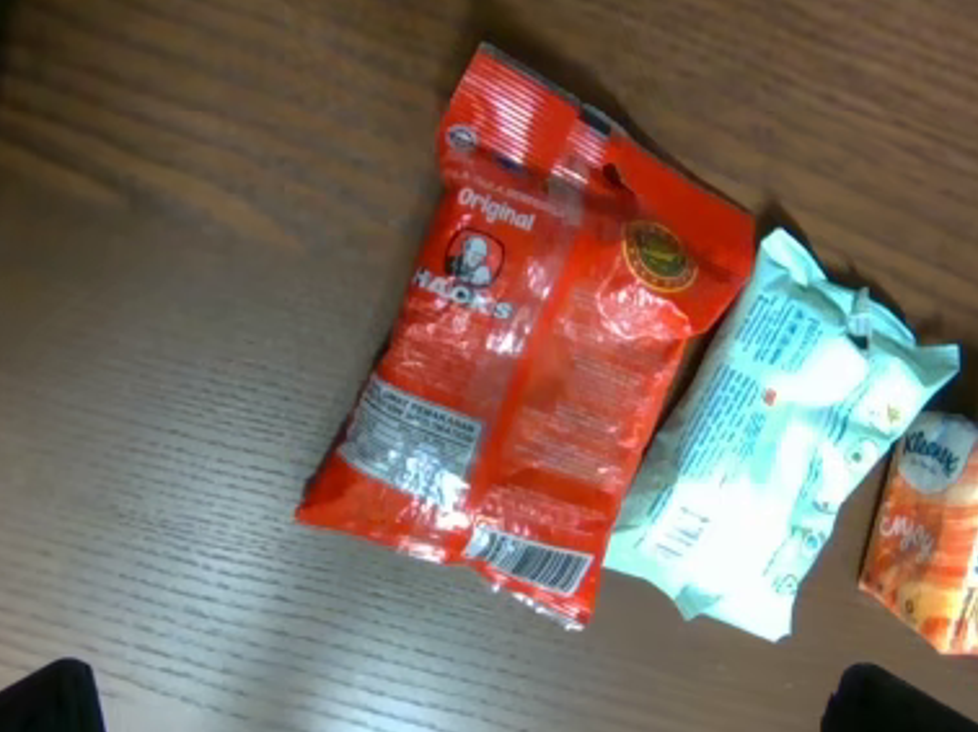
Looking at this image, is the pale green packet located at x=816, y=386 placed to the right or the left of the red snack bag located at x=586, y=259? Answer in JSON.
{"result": "right"}
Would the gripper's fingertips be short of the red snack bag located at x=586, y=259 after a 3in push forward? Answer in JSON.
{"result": true}
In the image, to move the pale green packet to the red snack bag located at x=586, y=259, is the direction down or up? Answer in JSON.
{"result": "up"}
